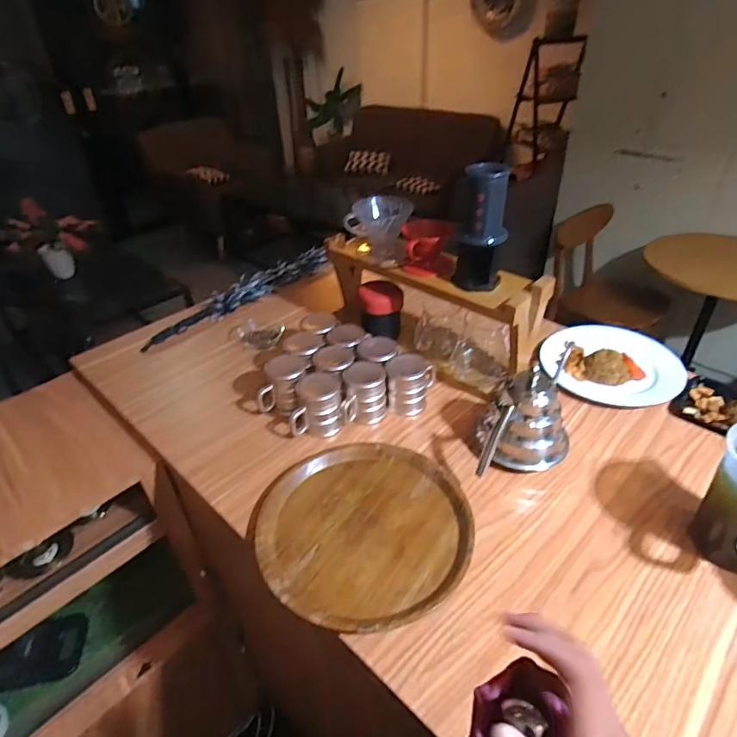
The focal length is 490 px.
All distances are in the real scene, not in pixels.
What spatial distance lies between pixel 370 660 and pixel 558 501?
351mm

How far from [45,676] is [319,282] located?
1010mm

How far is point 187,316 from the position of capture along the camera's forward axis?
44.73 inches

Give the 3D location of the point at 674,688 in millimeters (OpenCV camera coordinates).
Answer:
(321, 336, 513)

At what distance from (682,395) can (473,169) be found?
54.5 cm

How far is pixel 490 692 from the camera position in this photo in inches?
13.95

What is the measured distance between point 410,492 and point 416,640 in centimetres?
20.6

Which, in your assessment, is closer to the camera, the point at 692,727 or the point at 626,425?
the point at 692,727

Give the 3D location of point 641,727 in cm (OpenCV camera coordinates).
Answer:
(27.5, 36.1, 49.1)

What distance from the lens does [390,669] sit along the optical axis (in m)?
0.539

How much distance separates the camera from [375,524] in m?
0.684

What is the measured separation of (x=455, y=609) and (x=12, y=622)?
30.71 inches

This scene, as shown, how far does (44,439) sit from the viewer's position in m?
0.892

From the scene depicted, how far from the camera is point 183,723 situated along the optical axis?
1238 millimetres

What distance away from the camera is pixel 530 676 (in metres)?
0.339

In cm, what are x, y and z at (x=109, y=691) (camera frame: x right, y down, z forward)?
(-50.7, 63.4, 95.9)

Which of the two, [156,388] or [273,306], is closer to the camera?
[156,388]

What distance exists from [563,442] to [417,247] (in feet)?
1.344

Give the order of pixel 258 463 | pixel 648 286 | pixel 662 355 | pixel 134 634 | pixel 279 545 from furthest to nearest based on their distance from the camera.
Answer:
pixel 648 286 → pixel 134 634 → pixel 662 355 → pixel 258 463 → pixel 279 545

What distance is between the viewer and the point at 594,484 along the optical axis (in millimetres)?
730

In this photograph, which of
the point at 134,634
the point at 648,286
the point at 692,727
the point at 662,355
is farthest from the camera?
the point at 648,286

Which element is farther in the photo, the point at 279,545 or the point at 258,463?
the point at 258,463

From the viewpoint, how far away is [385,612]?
58.2 centimetres
